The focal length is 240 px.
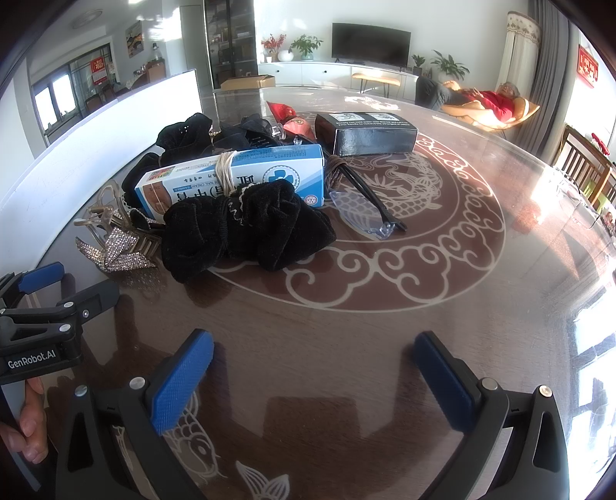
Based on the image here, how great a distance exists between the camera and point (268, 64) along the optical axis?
214.5cm

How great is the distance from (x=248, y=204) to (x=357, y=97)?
0.454m

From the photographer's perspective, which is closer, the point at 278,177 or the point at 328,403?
the point at 328,403

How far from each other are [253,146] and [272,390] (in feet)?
0.610

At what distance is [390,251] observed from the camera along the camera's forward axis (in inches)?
5.97

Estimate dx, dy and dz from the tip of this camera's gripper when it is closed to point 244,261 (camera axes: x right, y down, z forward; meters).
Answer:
(-0.044, -0.038, 0.017)

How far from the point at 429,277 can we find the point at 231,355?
4.99 inches

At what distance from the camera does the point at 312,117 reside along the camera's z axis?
0.310 metres

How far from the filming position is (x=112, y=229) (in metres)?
0.120

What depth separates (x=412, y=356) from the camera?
11.0cm

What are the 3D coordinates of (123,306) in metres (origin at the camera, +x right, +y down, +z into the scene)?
(-0.130, 0.029, 0.124)

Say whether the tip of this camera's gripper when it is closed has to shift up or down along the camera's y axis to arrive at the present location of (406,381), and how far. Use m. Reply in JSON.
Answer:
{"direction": "down", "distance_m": 0.022}

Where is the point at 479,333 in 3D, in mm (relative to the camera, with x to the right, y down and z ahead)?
(102, 42, 114)

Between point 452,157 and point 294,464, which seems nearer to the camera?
point 294,464

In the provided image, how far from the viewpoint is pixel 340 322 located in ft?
0.402

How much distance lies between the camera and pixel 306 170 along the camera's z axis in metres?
0.145

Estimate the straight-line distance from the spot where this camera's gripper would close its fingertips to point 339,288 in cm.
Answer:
2.8

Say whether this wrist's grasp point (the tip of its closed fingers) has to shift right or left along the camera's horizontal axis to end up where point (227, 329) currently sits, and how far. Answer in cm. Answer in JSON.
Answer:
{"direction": "left", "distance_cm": 4.7}

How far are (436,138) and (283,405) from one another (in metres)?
0.378

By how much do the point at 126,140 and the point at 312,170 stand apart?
1.031 ft

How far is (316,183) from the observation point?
0.499ft

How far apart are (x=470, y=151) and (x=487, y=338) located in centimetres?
30.7

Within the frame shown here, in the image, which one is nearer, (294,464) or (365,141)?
(294,464)

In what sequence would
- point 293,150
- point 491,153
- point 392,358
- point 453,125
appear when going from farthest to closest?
point 453,125 > point 491,153 > point 293,150 > point 392,358

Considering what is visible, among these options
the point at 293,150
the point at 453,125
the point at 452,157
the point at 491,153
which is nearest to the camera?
the point at 293,150

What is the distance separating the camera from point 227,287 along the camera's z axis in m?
0.135

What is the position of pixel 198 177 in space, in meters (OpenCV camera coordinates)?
(-0.077, -0.059, 0.140)
